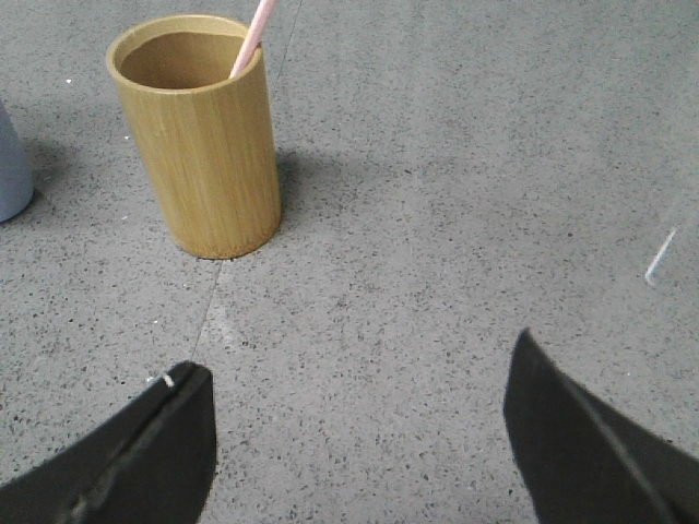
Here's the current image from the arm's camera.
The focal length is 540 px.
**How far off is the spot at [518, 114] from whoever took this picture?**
about 18.5 inches

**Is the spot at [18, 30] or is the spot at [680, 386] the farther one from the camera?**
the spot at [18, 30]

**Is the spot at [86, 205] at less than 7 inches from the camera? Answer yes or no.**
no

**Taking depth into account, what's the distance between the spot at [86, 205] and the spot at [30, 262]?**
about 2.3 inches

